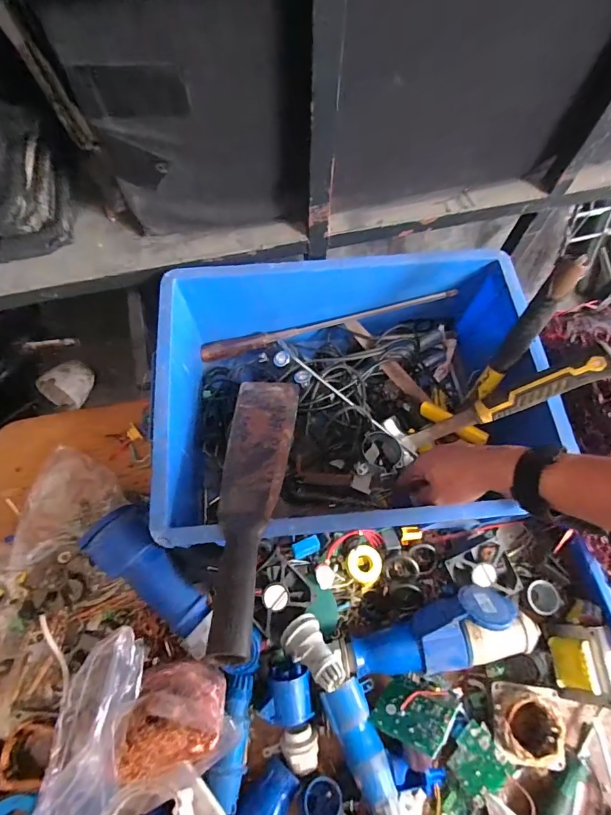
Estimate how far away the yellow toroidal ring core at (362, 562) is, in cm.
57.3
